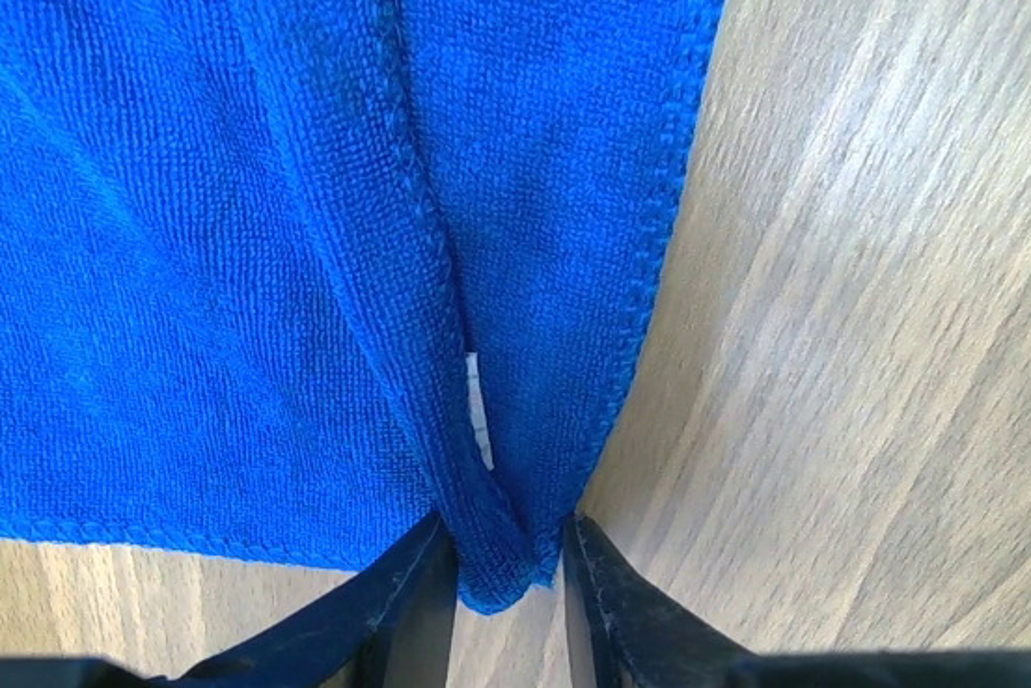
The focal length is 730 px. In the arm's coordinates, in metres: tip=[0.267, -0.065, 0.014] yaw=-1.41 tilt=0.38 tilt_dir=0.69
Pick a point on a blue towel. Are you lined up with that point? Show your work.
Blue towel: pixel (239, 217)
Where the gripper would land: (508, 526)
Gap right in the image ≈ -0.043 m
Gap up in the image ≈ 0.062 m
Image right, in the arm's axes = (cos(yaw), sin(yaw)) = (cos(-1.41), sin(-1.41)) = (0.160, -0.987)
Image up, in the arm's axes = (-sin(yaw), cos(yaw)) = (0.987, 0.160)
Move = gap right * image right + gap up * image up = -0.043 * (0.160, -0.987) + 0.062 * (0.987, 0.160) = (0.054, 0.052) m
Target = tip + move = (0.267, -0.065) + (0.054, 0.052) = (0.321, -0.013) m
Length of the move = sqrt(0.054^2 + 0.052^2) = 0.075 m
Lined up (within 0.02 m)? 0.075 >= 0.02, so no
